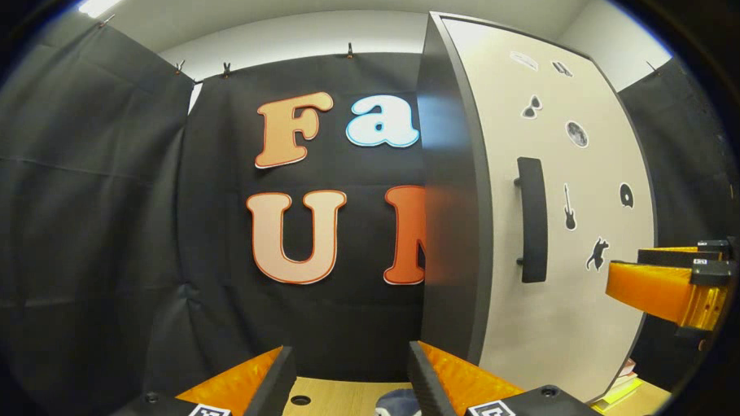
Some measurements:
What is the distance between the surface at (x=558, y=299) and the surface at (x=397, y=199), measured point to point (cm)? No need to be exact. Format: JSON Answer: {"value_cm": 52}
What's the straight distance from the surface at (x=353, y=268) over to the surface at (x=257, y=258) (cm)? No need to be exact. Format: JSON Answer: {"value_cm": 30}
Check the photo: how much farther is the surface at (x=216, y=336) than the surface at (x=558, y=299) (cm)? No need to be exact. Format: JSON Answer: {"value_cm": 44}
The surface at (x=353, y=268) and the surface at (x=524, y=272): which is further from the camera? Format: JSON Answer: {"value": "surface at (x=353, y=268)"}
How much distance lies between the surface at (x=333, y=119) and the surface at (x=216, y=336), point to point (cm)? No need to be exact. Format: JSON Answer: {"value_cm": 94}
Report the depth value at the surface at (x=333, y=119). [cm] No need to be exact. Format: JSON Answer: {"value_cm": 81}
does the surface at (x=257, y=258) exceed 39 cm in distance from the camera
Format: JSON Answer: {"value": true}
